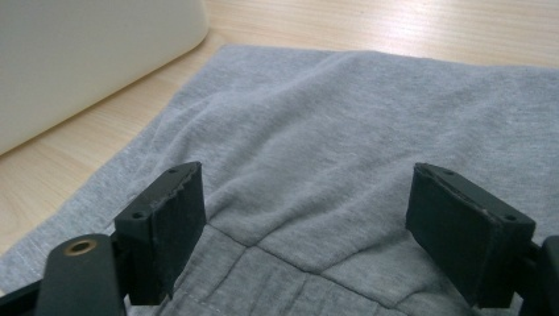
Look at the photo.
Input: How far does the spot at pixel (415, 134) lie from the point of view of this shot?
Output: The spot at pixel (415, 134) sits about 13.4 centimetres away.
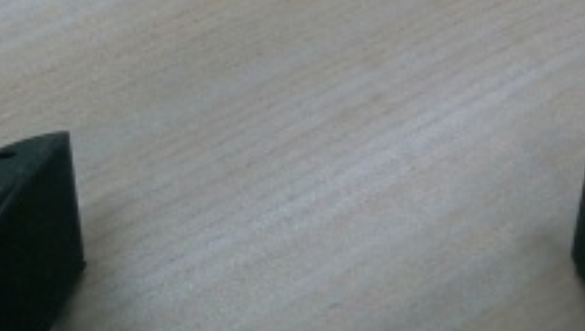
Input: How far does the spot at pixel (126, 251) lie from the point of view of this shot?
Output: The spot at pixel (126, 251) sits about 10.3 centimetres away.
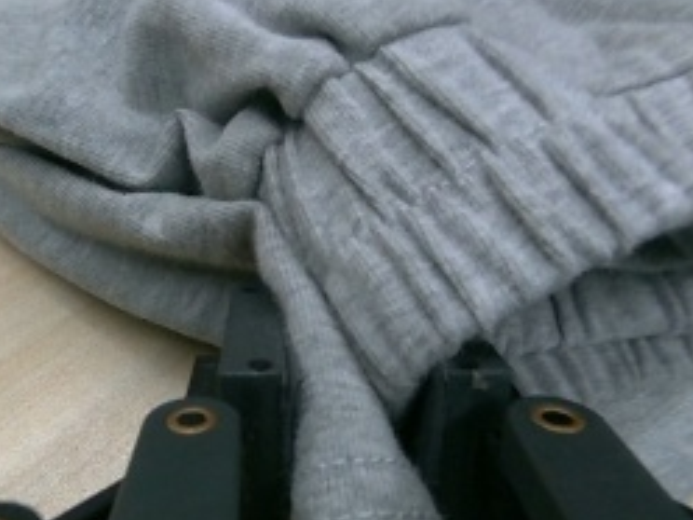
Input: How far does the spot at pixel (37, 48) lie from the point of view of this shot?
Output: The spot at pixel (37, 48) sits about 12.1 centimetres away.
